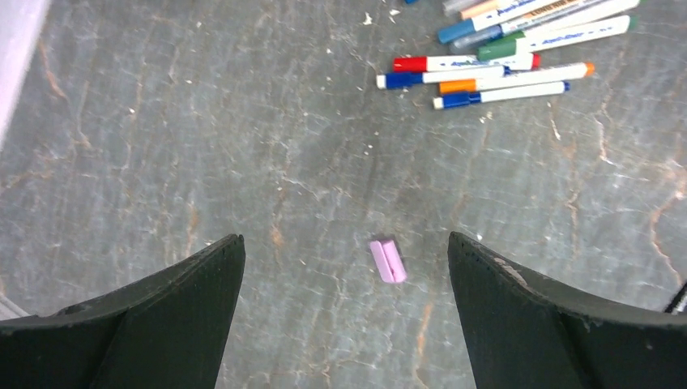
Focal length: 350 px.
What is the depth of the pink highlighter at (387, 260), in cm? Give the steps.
True size ≈ 4.2 cm
Edge pixels: (381, 241), (396, 283)
Size in pixels = √((396 − 381)² + (283 − 241)²) = 45 px
Distance from the camera = focal length × true size / size in pixels = 350 × 4.2 / 45 = 32.7 cm
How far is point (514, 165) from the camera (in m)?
0.311
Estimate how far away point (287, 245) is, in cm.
36.3
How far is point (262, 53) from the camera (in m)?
0.350
